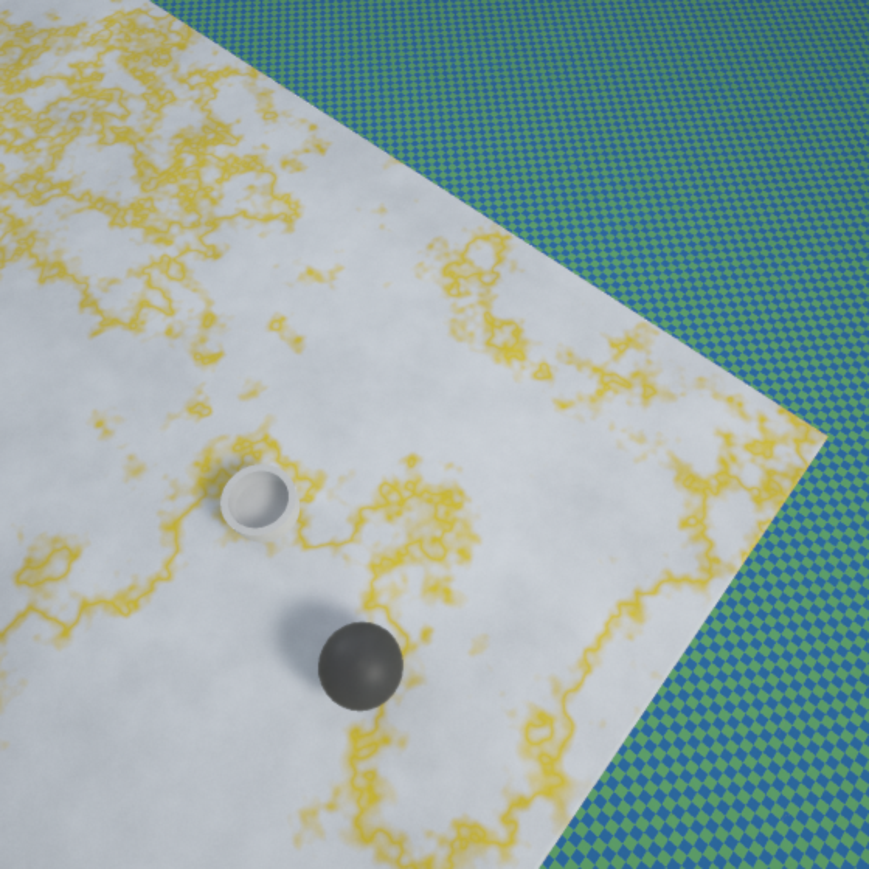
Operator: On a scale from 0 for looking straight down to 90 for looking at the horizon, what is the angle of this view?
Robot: Around 25 deg
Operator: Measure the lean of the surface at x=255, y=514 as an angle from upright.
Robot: Around 90 deg
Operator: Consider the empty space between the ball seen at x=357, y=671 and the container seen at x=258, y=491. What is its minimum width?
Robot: Around 6 centimeters
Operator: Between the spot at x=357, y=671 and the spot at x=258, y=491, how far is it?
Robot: Around 12 centimeters
